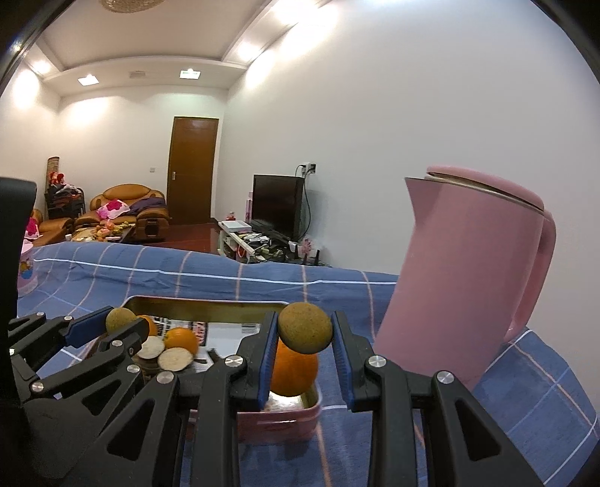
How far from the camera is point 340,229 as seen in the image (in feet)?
4.582

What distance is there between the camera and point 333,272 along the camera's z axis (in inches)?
12.75

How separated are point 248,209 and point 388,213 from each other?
1.617m

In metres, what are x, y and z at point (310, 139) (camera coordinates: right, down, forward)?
(0.062, -0.886, 1.570)

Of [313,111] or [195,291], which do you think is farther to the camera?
[313,111]

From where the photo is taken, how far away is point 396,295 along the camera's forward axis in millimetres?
222

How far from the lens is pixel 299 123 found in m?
1.673

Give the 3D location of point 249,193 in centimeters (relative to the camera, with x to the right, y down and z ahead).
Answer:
(-55.7, -68.1, 234.3)

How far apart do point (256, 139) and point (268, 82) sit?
0.752 m

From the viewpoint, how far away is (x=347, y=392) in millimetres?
67

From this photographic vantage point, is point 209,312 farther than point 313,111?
No

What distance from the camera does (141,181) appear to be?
320.9 cm

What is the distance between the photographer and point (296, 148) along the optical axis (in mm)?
1737

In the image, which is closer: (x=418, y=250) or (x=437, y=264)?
(x=437, y=264)

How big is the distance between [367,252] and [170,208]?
3820mm

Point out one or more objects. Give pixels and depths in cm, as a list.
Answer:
- tall pink kettle (468, 269): 12.8 cm

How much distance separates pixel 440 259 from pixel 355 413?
5.93 inches

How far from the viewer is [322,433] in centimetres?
14.7
